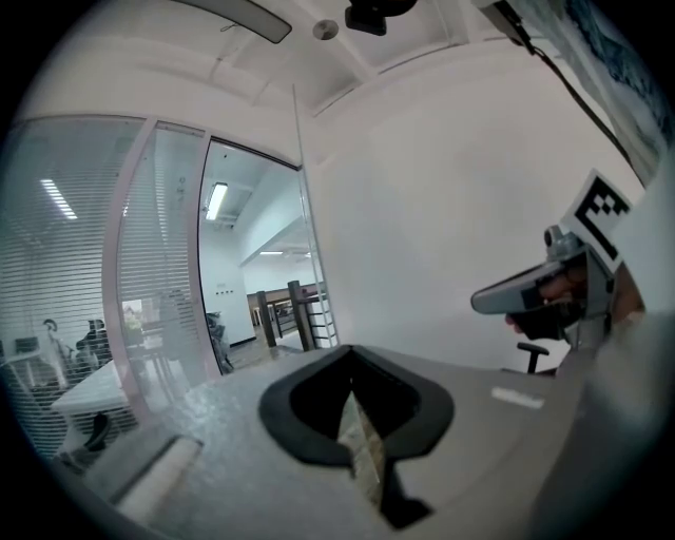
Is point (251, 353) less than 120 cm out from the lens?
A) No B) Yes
A
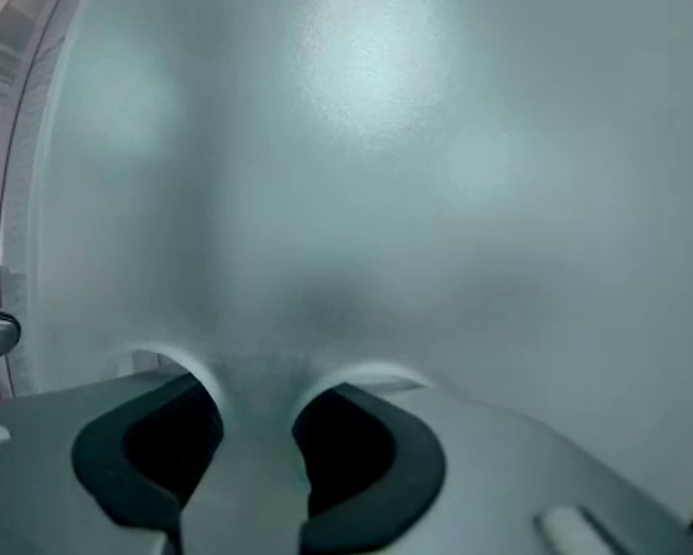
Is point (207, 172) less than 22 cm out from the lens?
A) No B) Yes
B
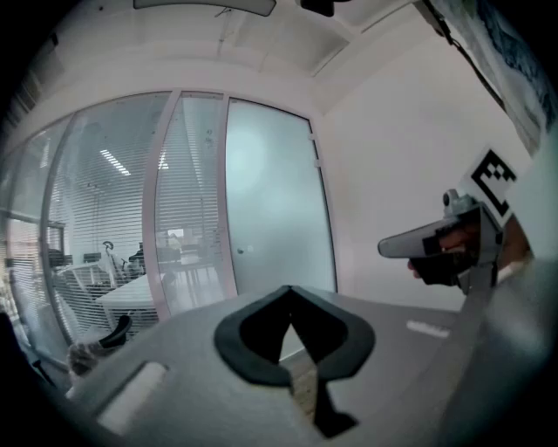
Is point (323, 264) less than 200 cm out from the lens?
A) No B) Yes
B
